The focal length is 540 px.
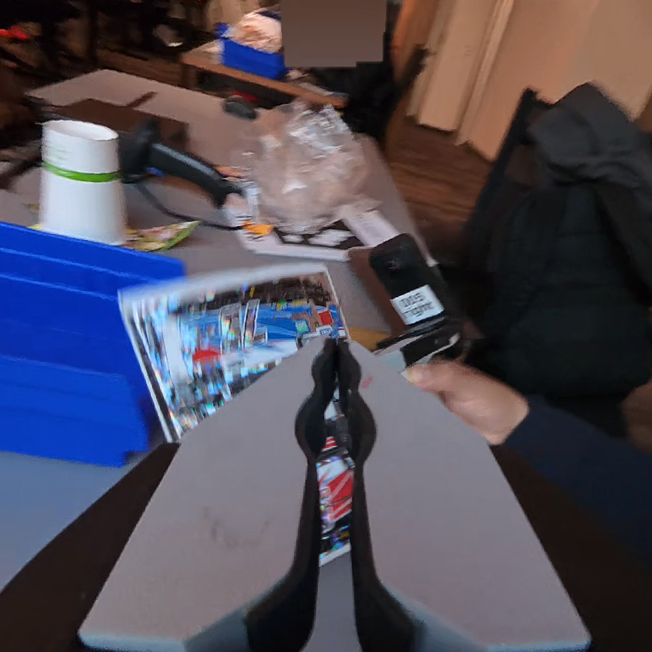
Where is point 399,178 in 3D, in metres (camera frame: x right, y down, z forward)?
(0.646, -1.215, 4.805)

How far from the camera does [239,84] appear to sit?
2708mm

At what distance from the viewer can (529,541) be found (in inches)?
2.87

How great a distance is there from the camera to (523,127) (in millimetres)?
1324

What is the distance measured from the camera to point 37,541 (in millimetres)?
355

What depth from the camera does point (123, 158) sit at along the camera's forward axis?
2.600 feet

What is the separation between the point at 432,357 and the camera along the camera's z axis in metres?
0.448

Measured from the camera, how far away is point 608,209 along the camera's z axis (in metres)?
1.082

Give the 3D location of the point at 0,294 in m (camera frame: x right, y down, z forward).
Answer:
(-0.325, -0.026, 0.558)

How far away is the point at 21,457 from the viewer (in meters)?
0.417

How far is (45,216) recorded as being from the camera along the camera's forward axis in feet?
1.965
